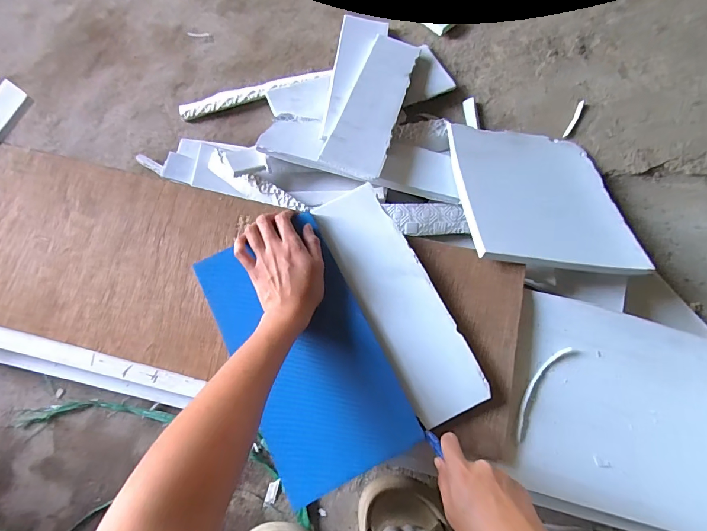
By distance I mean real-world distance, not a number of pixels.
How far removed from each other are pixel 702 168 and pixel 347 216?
1.872 feet

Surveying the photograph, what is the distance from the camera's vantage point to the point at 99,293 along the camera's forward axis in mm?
464

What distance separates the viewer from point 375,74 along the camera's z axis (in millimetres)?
582

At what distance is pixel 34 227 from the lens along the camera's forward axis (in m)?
0.485

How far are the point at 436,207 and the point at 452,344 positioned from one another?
0.196 m

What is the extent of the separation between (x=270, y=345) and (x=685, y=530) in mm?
473

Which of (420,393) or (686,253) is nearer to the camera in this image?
(420,393)

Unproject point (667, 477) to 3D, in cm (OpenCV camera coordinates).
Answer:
(34.1, 23.0, 41.8)

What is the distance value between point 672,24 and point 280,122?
27.61 inches

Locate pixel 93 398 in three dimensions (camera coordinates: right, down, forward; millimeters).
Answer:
(-344, 176, 509)

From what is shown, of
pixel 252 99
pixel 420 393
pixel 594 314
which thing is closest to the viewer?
pixel 420 393

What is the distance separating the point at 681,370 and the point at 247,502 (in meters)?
0.544

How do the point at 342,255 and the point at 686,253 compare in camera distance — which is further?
the point at 686,253

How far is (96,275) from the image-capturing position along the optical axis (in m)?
0.471

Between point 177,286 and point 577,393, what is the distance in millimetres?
487

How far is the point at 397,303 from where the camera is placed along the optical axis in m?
0.441

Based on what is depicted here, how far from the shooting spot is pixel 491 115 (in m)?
0.617

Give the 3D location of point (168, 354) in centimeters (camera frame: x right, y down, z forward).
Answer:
(-21.5, 10.4, 44.8)

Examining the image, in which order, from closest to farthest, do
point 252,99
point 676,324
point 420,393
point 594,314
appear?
point 420,393 → point 594,314 → point 676,324 → point 252,99

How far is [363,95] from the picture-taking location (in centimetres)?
56.0

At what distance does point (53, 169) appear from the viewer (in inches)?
19.84

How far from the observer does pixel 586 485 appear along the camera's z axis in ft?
1.360

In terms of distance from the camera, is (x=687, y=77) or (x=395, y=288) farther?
(x=687, y=77)
